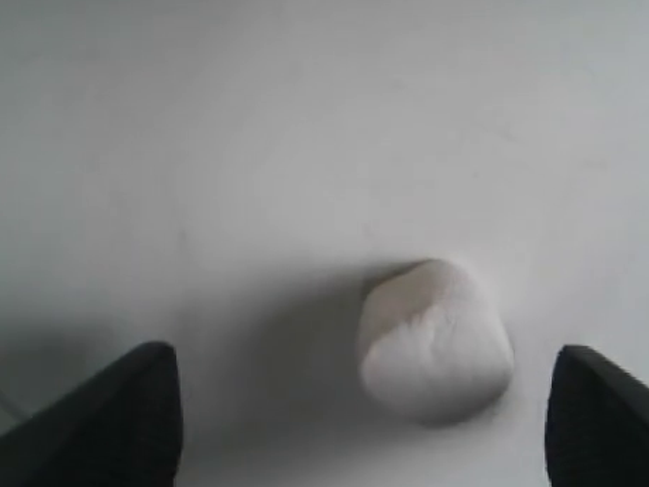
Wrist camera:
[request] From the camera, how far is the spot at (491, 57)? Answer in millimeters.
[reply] Around 119 mm.
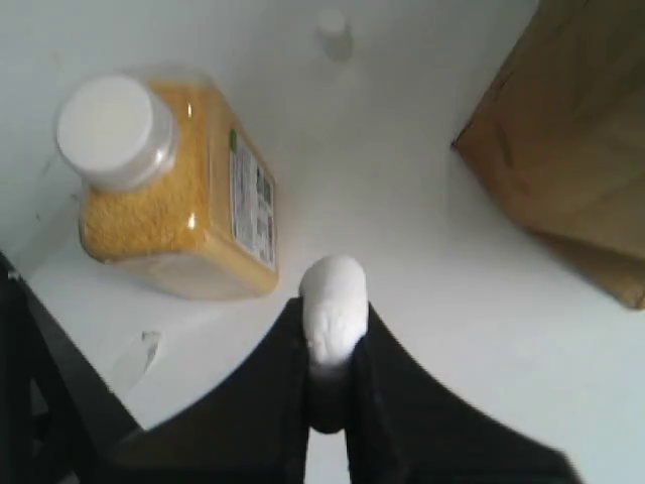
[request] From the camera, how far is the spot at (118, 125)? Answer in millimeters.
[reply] Around 179 mm.
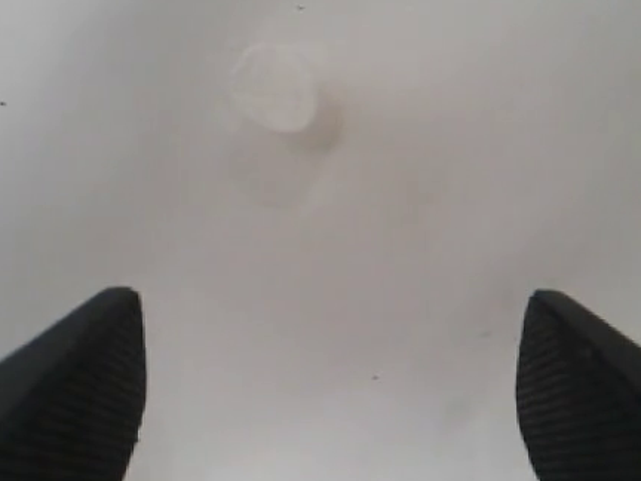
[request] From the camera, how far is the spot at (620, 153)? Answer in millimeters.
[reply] Around 165 mm.
